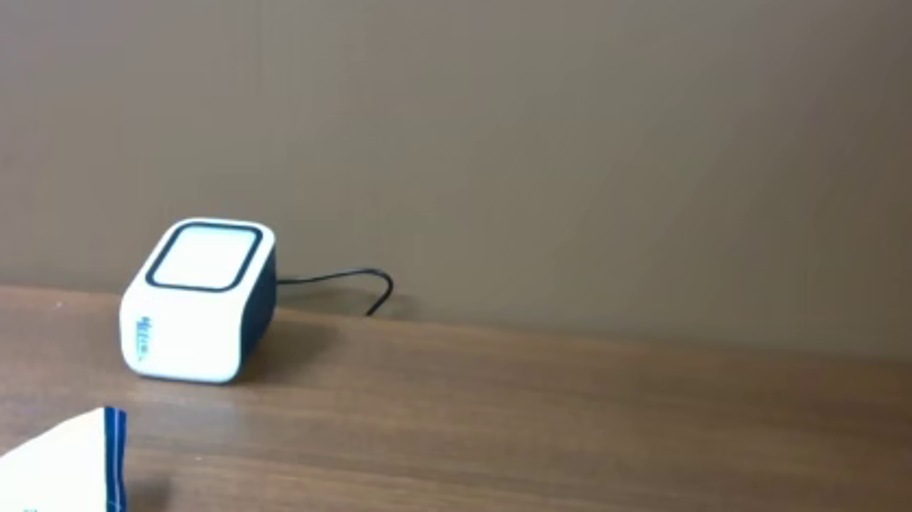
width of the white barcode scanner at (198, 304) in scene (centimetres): 10.6
